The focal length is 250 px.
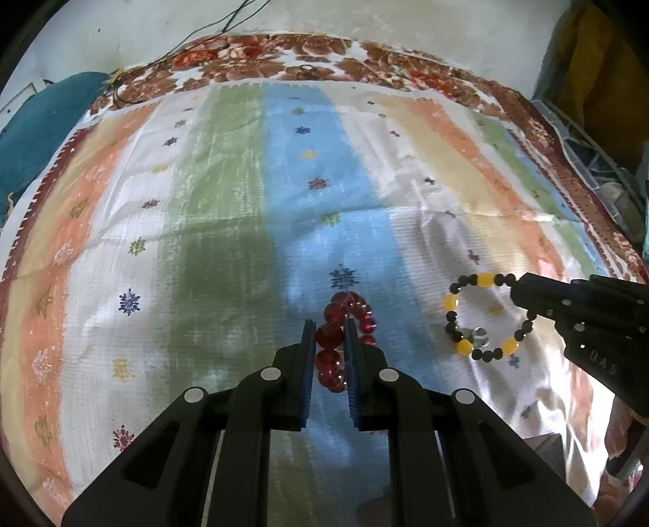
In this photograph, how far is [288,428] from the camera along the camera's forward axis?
65 mm

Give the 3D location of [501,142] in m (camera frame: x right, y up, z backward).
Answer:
(0.447, 0.325, -0.471)

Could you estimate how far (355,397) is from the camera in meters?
0.07

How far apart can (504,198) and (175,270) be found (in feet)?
1.47

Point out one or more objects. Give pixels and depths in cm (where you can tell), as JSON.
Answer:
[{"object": "black-and-yellow bead bracelet", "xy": [481, 320]}, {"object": "red bead bracelet", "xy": [340, 318]}, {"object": "striped cloth", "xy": [227, 211], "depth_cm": 22.3}]

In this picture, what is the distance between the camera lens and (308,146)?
0.960ft

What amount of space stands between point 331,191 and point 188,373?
21.4 centimetres

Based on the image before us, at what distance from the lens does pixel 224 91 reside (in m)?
0.37

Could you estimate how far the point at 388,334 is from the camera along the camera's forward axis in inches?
7.28

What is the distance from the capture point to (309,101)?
14.37 inches

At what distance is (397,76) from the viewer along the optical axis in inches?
20.42

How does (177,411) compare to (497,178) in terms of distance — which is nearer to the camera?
(177,411)

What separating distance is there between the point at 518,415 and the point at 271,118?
0.48 m

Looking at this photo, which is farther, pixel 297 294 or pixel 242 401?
pixel 297 294

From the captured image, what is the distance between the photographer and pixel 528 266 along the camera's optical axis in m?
0.25

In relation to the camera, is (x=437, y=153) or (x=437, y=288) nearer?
(x=437, y=288)

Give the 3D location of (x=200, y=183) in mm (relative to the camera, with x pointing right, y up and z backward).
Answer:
(-141, 93, -237)

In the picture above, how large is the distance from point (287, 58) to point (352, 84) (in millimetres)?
211
